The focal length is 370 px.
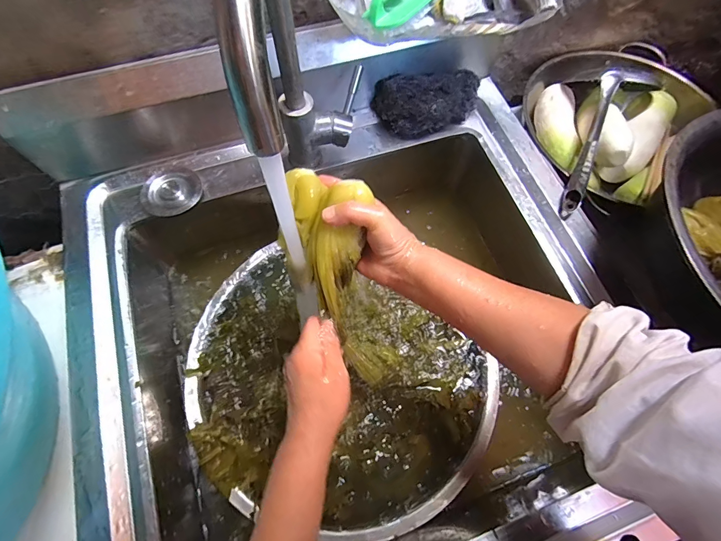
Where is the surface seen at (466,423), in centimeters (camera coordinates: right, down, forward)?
(15.2, 21.9, 53.0)

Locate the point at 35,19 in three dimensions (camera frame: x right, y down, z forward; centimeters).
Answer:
(-37.1, -28.6, 42.1)

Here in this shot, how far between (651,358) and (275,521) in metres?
0.290

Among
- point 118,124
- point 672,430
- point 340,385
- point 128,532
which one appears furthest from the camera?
point 118,124

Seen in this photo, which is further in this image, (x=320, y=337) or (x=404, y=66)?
(x=404, y=66)

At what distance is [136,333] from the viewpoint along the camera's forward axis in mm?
481

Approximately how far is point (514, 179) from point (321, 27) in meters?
0.346

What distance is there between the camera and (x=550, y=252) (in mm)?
518

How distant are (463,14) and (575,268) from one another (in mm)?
352

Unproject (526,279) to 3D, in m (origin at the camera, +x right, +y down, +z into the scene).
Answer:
(0.259, 0.014, 0.575)

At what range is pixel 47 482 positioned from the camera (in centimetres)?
42.2

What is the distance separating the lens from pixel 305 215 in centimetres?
36.4

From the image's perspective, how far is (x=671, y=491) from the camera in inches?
8.18

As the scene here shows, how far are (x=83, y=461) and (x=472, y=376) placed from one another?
0.495 meters

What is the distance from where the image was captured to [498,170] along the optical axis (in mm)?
568

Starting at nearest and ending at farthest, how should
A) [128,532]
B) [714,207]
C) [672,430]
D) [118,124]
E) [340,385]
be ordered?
[672,430], [340,385], [128,532], [714,207], [118,124]

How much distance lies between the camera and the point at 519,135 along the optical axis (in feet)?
1.922

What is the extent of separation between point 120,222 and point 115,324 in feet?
0.492

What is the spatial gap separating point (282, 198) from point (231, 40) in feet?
0.377

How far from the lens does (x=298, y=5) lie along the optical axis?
485mm

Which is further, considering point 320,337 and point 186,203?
point 186,203

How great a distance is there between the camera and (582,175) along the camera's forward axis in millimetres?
540

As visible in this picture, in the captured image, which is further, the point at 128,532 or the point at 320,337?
the point at 128,532
